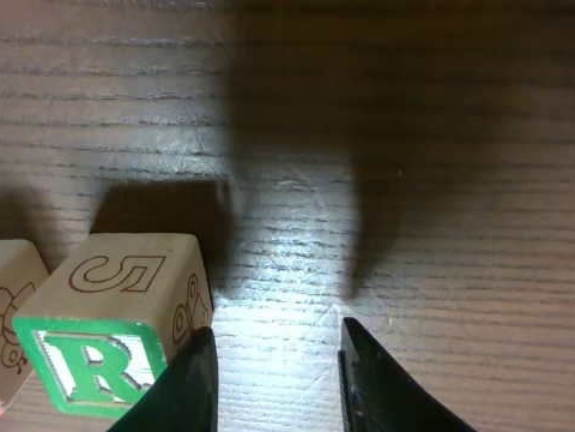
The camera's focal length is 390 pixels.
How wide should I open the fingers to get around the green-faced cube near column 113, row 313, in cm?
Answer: 4.6 cm
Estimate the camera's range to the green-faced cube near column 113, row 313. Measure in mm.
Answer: 76 mm
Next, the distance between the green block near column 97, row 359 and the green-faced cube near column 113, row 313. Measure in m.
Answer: 0.012 m
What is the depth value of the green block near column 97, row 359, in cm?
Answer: 7.9 cm
